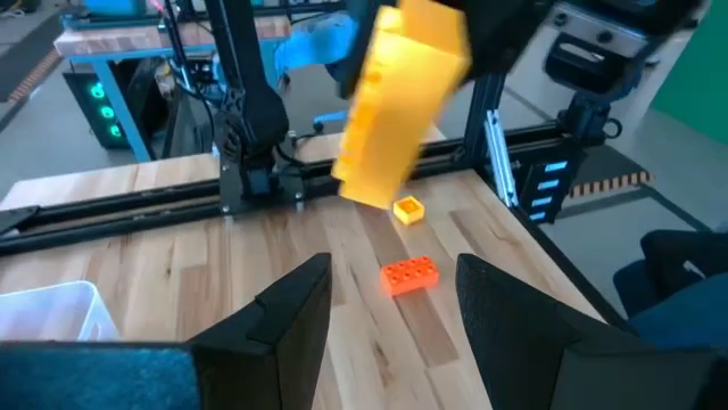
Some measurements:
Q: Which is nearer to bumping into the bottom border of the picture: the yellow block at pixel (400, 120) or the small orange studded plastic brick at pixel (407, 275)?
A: the small orange studded plastic brick
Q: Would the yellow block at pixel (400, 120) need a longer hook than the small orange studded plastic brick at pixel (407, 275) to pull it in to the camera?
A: no
